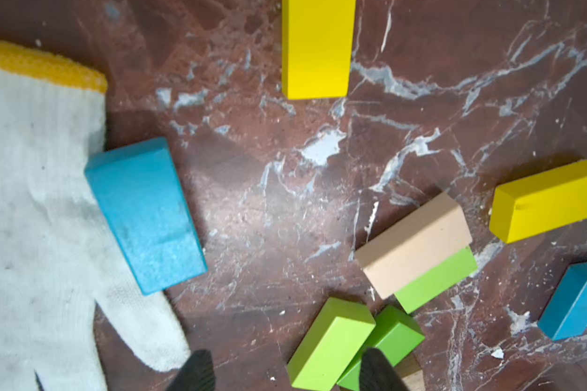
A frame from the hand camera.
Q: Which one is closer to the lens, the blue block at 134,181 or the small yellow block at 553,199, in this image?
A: The blue block.
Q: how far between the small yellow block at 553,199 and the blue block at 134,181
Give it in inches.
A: 8 inches.
